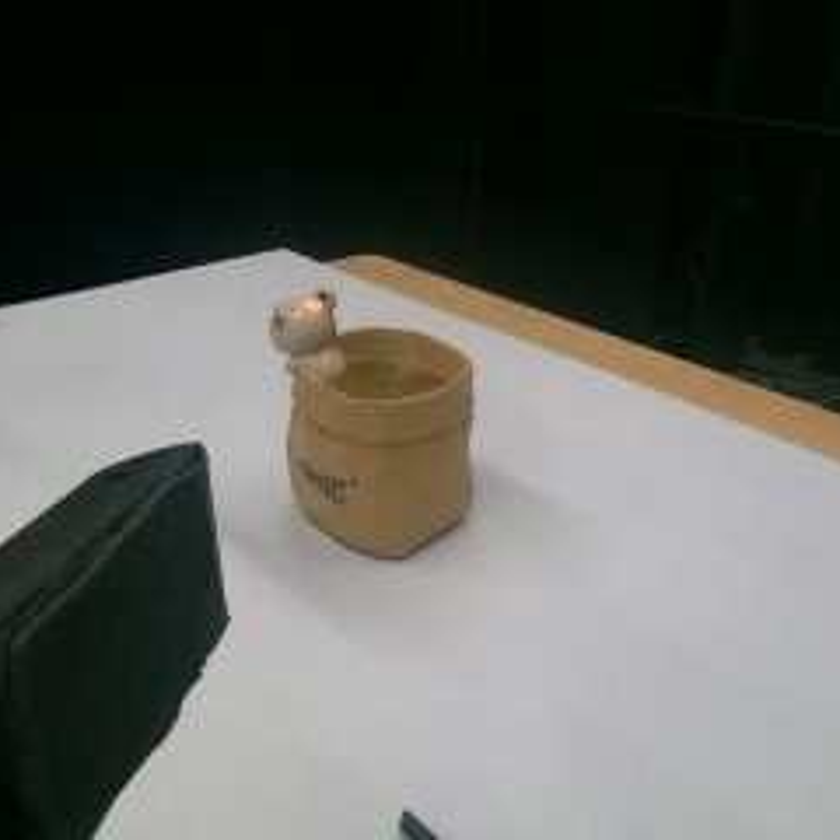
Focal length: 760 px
Prompt: Is the pot at (379, 435)'s width under 10 cm? Answer yes or no.
Response: yes

Prompt: Give me the range from the camera to the pot at (379, 435). Answer in centimetres. No need to be exact.
Response: 30 cm

